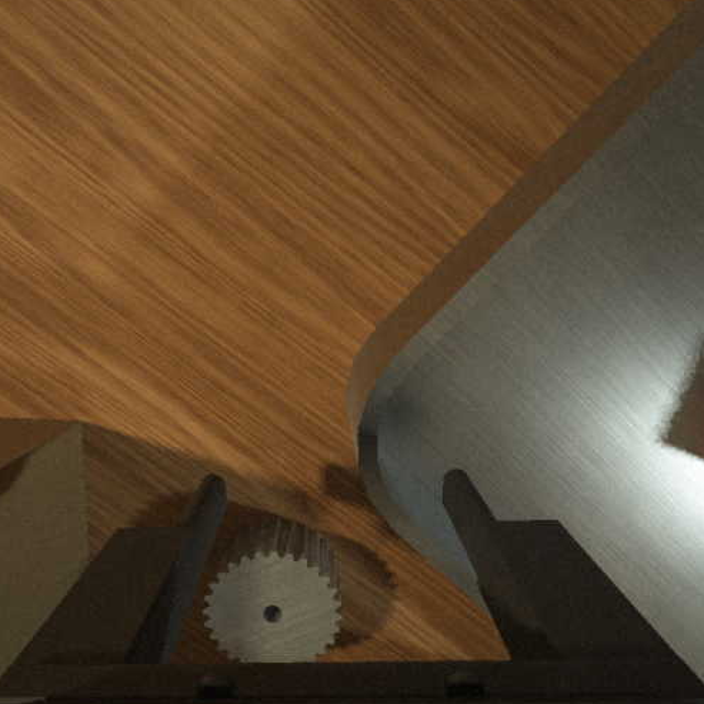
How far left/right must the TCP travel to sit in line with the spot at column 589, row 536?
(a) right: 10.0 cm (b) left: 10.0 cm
a
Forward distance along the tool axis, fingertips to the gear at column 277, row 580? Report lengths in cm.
1.1 cm
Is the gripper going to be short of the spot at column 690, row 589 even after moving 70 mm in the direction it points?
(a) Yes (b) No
b
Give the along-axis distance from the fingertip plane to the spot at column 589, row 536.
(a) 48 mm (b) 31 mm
b
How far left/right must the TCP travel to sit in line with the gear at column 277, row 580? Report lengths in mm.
left: 19 mm
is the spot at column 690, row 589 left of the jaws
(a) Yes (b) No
b
